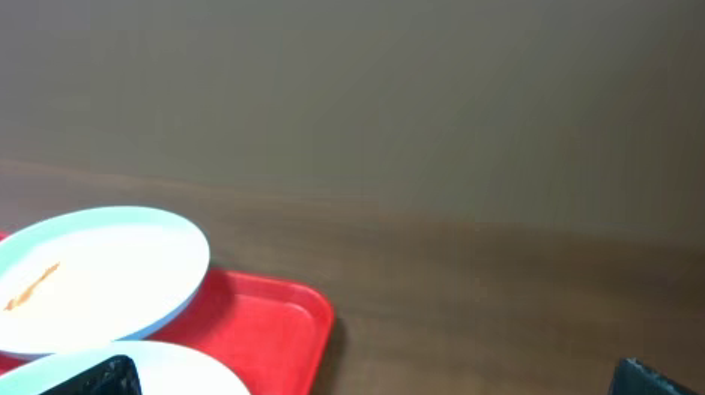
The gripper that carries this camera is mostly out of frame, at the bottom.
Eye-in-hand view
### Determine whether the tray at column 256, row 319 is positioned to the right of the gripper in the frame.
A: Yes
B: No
B

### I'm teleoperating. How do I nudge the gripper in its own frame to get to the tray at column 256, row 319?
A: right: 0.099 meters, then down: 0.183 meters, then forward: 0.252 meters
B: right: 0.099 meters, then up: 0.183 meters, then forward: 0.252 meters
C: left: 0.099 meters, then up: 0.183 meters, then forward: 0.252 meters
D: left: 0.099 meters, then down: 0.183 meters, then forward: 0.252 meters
D

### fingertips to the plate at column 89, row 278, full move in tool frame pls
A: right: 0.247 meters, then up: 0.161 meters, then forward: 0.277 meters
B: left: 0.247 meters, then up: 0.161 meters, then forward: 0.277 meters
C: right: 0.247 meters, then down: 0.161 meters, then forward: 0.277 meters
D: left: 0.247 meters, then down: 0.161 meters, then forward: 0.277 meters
D

